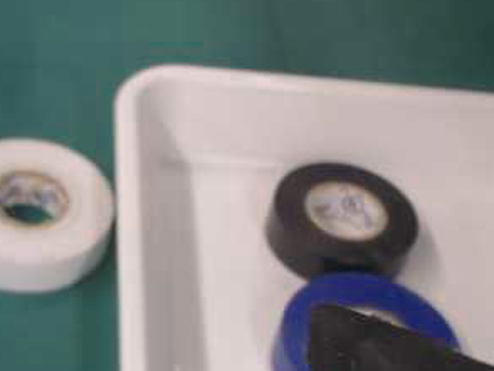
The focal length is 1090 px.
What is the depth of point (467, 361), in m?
0.120
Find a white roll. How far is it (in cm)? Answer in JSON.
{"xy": [24, 207], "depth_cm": 49.3}
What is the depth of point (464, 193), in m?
0.538
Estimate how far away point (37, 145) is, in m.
0.492
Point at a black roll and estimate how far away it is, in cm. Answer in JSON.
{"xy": [338, 217], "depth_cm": 49.7}
